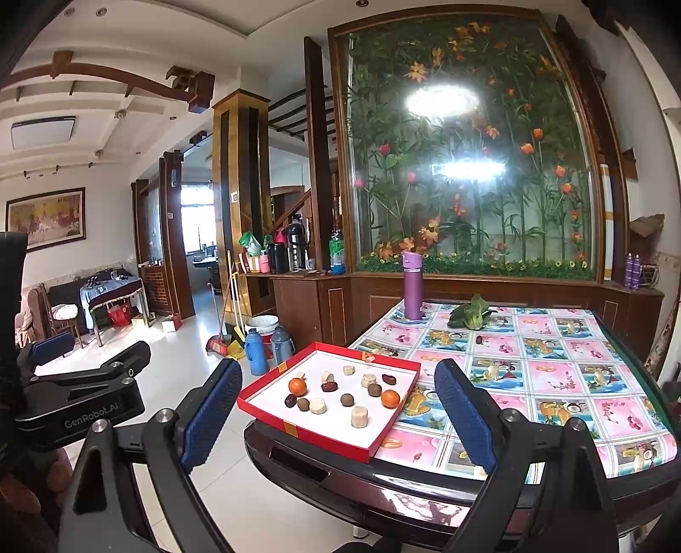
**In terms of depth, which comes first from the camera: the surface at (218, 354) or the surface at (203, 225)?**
The surface at (218, 354).

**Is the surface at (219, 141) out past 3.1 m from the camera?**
No.

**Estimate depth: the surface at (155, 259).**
3.61 m.

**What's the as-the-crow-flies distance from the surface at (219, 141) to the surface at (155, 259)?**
2.60 m.

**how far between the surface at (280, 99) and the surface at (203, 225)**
3.29 m.

